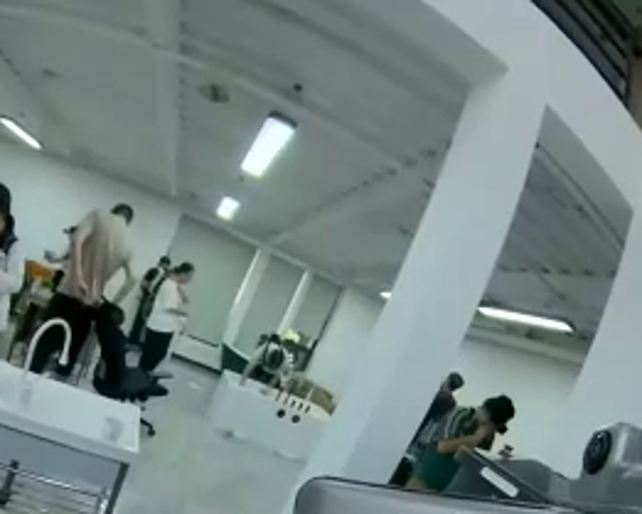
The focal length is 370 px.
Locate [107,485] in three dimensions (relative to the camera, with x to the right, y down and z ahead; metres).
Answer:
(-0.752, 0.793, 1.003)

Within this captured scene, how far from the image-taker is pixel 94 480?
98.5cm

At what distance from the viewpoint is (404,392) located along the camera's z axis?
1248 mm

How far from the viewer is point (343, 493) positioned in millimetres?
105

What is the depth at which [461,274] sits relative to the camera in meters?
1.332

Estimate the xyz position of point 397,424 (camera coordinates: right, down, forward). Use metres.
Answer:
(0.290, 0.571, 1.241)

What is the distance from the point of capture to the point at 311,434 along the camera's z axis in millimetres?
3907

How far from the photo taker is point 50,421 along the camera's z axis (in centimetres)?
93.8

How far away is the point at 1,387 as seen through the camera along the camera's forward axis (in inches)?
38.21

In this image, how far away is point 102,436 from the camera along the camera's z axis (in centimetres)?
102.5

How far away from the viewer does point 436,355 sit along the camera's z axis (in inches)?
50.88
